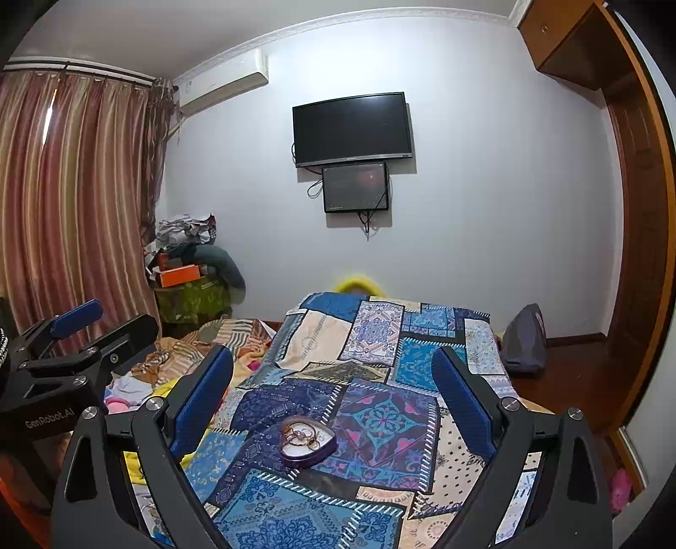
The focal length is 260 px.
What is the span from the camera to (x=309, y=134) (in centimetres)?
146.6

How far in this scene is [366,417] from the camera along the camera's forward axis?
434 mm

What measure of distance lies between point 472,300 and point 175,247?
2.032 meters

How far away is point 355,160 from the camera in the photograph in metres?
1.456

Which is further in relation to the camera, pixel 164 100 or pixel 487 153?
pixel 164 100

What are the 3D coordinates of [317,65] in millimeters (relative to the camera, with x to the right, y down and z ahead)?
(-86, -1503, 1377)

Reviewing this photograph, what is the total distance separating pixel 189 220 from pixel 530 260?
2364 mm

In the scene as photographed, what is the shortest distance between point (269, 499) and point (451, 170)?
1675mm

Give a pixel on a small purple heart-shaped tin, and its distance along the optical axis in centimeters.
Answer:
(307, 444), 37.0 centimeters

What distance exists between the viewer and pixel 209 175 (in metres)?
1.816

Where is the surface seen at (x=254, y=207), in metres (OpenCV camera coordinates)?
(-0.540, -0.514, 1.777)

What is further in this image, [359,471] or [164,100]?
[164,100]

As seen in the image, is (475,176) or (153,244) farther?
(153,244)

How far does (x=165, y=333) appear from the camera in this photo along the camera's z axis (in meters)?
1.737

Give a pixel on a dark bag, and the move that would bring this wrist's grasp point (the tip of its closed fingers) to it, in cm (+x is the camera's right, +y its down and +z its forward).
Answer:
(523,342), offset (115.9, 34.2, 108.1)

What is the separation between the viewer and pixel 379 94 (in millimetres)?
1280

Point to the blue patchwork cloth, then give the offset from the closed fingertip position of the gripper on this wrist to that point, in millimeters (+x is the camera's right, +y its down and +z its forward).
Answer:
(422, 359), offset (281, 208, 605)

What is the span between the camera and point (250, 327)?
123.7 centimetres

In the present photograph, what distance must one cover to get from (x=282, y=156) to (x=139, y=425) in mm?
1822

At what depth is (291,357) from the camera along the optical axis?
0.748 m
